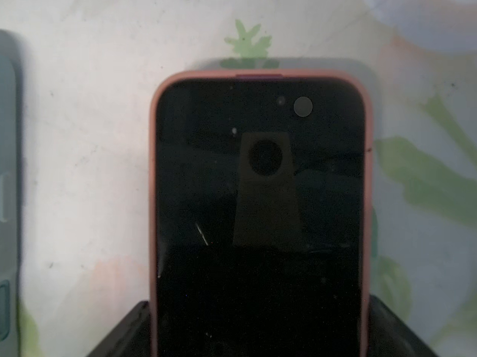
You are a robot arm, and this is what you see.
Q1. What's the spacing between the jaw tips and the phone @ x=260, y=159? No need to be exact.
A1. 5 cm

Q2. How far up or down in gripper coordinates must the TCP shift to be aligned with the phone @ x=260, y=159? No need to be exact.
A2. 5 cm up

